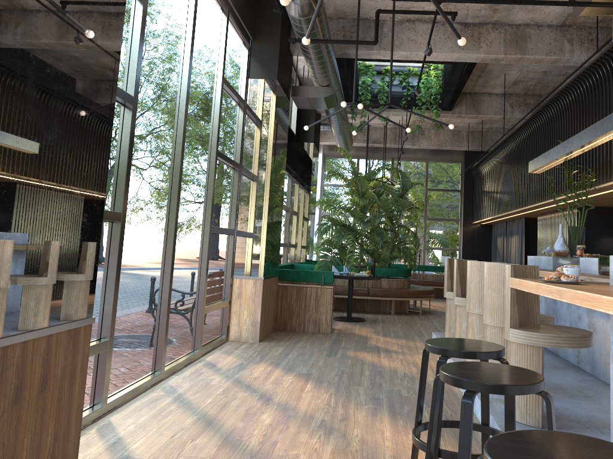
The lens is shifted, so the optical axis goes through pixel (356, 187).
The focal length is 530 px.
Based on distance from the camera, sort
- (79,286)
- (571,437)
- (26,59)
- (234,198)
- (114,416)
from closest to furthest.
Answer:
(571,437) → (26,59) → (79,286) → (114,416) → (234,198)

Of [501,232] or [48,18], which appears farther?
[501,232]

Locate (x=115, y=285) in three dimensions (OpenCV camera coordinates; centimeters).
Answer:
(-163, 67, 357)

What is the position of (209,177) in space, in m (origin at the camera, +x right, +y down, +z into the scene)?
(-1.56, -0.10, 5.61)

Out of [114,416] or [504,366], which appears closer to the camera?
[504,366]

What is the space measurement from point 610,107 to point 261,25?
14.4 feet

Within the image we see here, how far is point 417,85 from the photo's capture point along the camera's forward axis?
6.80 meters

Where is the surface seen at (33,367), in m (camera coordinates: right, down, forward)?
(-1.30, 0.73, 2.14)

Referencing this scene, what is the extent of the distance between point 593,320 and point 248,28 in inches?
198

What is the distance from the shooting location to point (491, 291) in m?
4.15

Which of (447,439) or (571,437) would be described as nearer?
(571,437)

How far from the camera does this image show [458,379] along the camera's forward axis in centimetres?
203

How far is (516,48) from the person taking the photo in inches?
294

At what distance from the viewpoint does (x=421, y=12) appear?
5.53 m

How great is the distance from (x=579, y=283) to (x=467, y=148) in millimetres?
11564

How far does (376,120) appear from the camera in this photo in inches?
529

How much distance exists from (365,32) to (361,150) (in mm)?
7430

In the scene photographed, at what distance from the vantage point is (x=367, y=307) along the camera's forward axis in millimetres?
10207

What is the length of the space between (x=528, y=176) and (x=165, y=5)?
6866 millimetres

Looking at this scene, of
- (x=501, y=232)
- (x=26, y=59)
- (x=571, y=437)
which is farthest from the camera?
(x=501, y=232)

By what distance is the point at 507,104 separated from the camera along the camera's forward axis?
35.1 ft

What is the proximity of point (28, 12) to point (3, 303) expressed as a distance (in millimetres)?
1098

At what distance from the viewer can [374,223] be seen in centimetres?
1051
